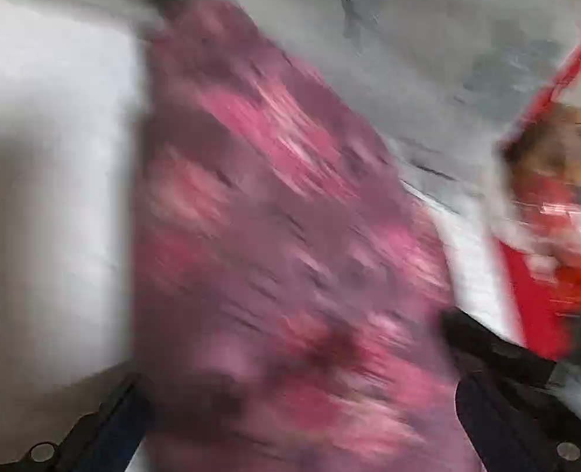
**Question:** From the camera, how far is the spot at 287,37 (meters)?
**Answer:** 0.184 meters

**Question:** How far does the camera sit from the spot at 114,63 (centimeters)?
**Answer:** 15.6 centimeters

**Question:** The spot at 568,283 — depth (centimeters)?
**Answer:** 65.0 centimeters

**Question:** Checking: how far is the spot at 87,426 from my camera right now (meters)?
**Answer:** 0.071 meters

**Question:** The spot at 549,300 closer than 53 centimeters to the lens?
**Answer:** No

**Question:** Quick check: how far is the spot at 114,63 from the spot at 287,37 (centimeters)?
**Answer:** 9.7 centimeters

